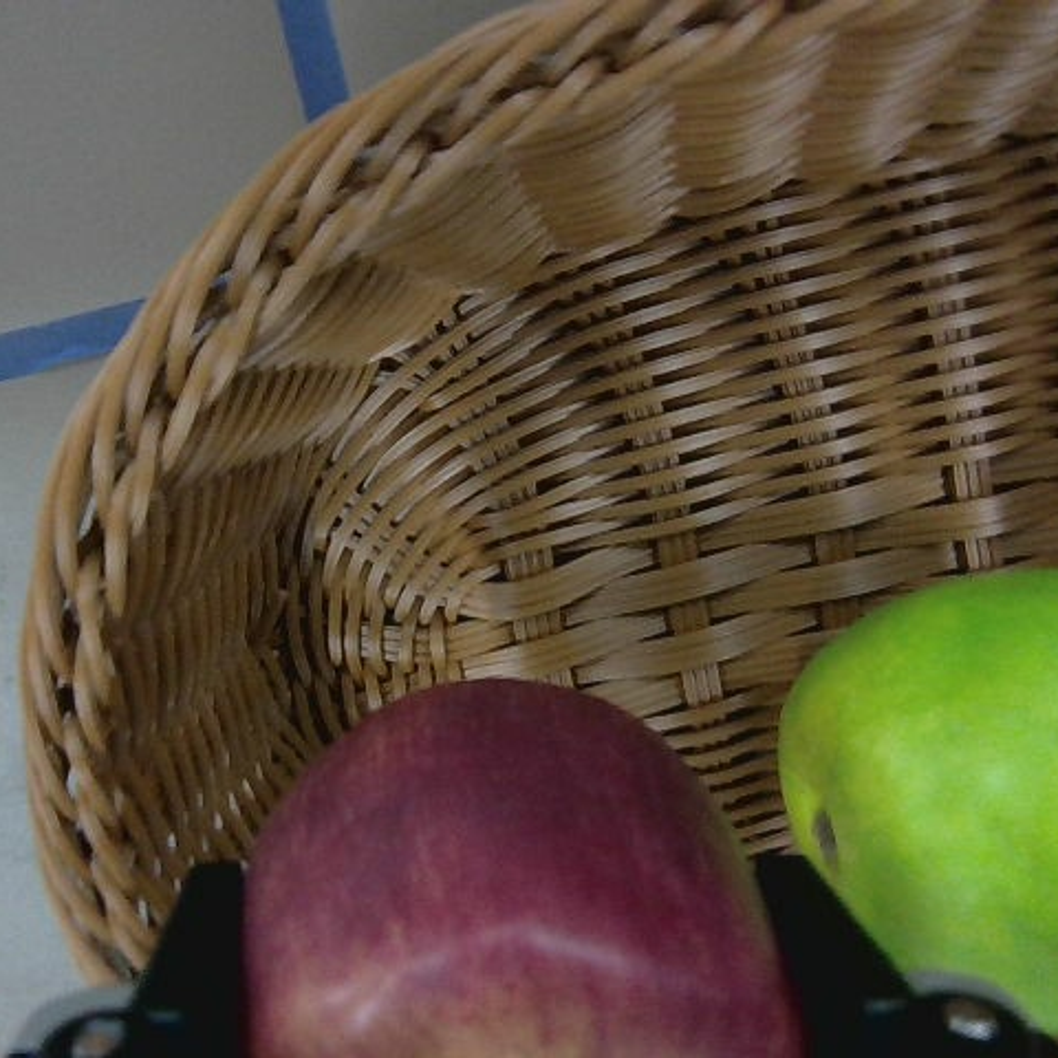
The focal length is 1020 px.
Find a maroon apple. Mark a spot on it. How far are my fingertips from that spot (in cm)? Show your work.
Where the fingertips would meet: at (495, 901), depth ≈ 16.0 cm
Maroon apple: at (499, 871), depth ≈ 12.5 cm
Forward = object depth - fingertip depth = 12.5 - 16.0 = -3.5 cm
Right of the fingertips ≈ -0.2 cm
Down from the fingertips ≈ -1.6 cm
Total distance = √(forward² + right² + down²) = √((-3.5)² + (-0.2)² + (-1.6)²) = 3.9 cm
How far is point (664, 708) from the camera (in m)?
0.23
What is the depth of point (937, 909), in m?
0.17
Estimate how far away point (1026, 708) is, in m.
0.17
